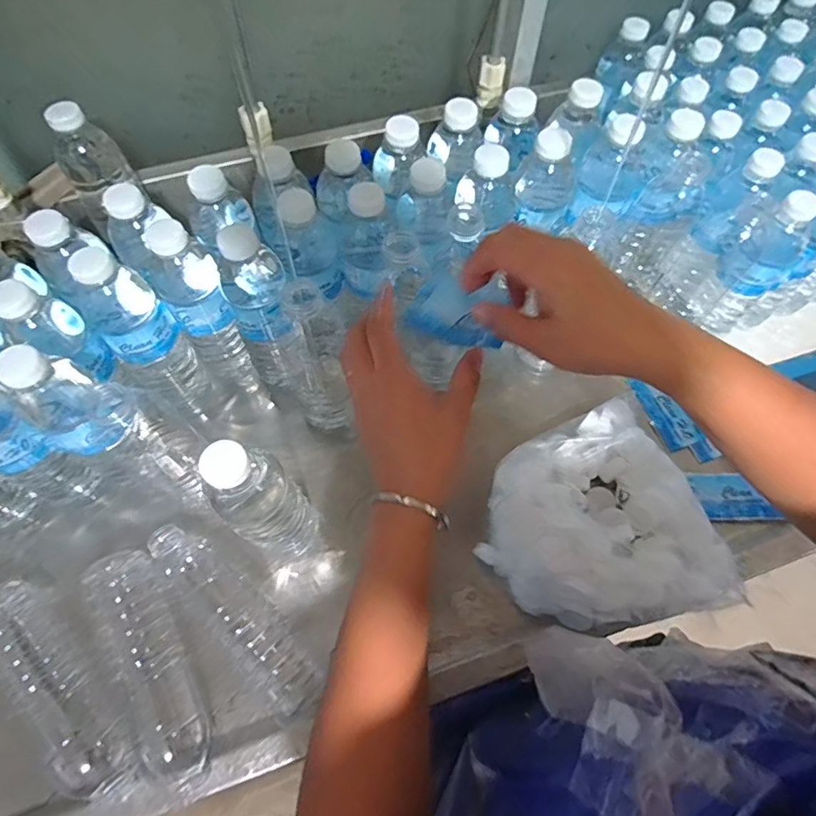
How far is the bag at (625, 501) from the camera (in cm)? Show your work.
Endpoints: (540, 434), (654, 621)
True size ≈ 20.6 cm
Size in the image = √((654 - 540)² + (621 - 434)²) = 219 px
Focal length ≈ 530 px
Depth = focal length · true size / size in the image = 530 · 20.6 / 219 = 49.9 cm
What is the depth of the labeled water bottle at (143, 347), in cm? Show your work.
Endpoints: (77, 251), (213, 419)
True size ≈ 20.9 cm
Size in the image = √((213 - 77)² + (419 - 251)²) = 216 px
Depth = focal length · true size / size in the image = 530 · 20.9 / 216 = 51.3 cm
